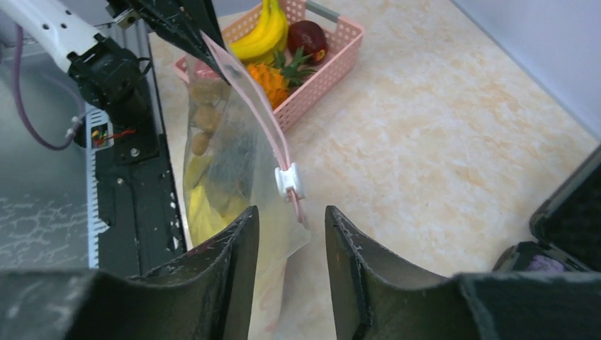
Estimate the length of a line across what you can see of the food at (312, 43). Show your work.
Physical size: about 8.6 cm
Opposite edges: (288, 29), (327, 52)
Size in pixels = sqrt((327 - 288)^2 + (52 - 29)^2) = 45 px
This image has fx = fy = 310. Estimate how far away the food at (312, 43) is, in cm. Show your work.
Depth = focal length * physical size / size in pixels = 310 * 8.6 / 45 = 59.2 cm
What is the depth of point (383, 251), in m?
0.09
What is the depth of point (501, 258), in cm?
41.2
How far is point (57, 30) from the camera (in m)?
0.40
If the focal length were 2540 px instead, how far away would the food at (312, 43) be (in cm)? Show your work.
Depth = focal length * physical size / size in pixels = 2540 * 8.6 / 45 = 485.4 cm
